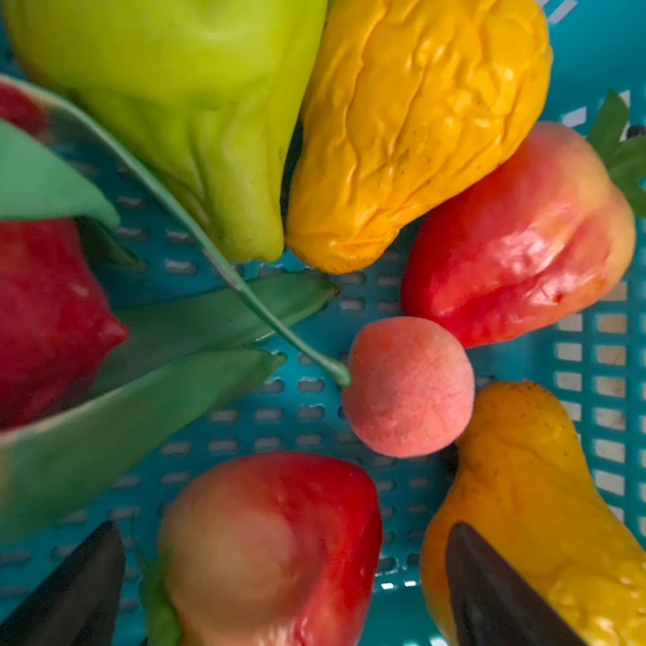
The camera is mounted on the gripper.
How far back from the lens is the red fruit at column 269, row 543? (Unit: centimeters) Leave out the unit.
9.5
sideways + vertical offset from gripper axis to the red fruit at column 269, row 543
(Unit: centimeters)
left by 0.4 / up by 0.0
